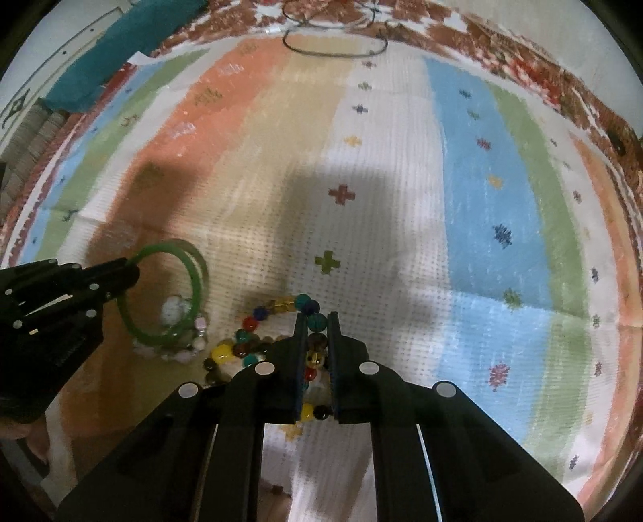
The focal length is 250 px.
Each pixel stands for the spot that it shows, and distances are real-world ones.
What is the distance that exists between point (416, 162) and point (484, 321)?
0.461 ft

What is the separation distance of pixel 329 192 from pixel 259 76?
21.2cm

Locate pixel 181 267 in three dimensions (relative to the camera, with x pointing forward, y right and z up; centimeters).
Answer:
(16.4, -10.4, -0.3)

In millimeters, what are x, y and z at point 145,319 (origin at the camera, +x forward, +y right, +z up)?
(150, -133, -43)

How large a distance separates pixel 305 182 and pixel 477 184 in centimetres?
15.4

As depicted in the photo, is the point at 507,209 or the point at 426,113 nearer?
the point at 507,209

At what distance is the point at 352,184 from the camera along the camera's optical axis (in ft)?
0.60

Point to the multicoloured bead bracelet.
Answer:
[249, 325]

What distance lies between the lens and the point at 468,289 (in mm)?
151

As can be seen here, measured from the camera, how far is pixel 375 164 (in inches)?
7.43

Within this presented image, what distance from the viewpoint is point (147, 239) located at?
0.561ft

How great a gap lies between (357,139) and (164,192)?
181mm

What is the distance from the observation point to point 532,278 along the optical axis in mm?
153

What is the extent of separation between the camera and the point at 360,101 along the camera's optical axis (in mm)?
220

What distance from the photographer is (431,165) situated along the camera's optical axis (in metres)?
0.19

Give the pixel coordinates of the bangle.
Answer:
(197, 277)

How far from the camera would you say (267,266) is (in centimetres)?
16.2

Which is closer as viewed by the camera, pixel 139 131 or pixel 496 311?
pixel 496 311

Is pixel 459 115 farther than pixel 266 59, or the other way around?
pixel 266 59
